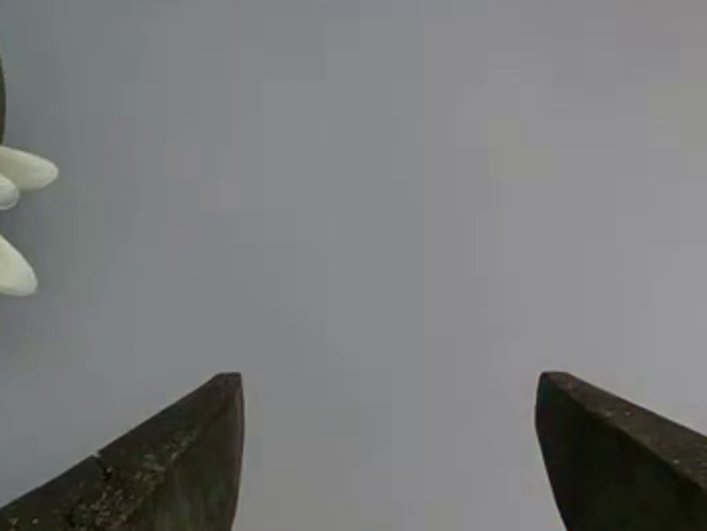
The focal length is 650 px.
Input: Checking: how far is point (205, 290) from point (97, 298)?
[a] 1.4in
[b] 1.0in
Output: a
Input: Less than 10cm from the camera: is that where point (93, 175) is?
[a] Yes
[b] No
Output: b
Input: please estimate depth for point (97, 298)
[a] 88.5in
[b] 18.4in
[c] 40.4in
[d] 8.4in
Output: d
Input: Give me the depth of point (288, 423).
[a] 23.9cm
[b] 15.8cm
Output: a
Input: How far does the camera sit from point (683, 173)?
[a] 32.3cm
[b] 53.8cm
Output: a
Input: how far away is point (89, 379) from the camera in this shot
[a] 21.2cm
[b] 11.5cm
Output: a
